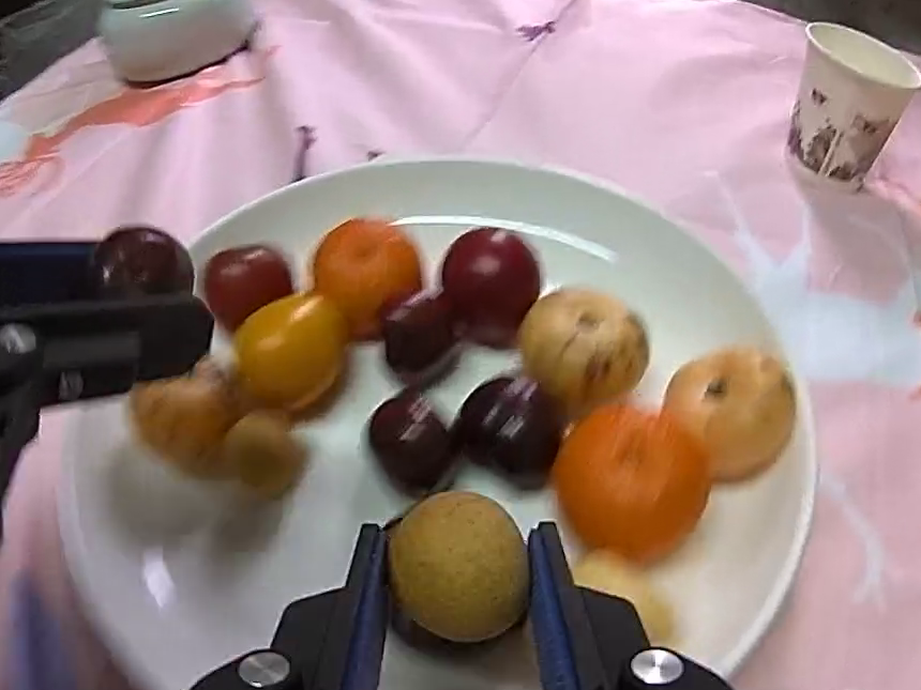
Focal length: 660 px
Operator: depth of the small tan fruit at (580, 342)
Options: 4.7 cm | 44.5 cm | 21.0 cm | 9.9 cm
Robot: 21.0 cm
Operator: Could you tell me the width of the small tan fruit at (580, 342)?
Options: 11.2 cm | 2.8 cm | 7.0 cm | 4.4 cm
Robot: 4.4 cm
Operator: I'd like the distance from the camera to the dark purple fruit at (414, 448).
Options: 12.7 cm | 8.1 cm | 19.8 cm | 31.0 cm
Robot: 19.8 cm
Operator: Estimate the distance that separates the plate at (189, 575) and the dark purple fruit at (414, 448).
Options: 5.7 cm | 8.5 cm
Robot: 8.5 cm
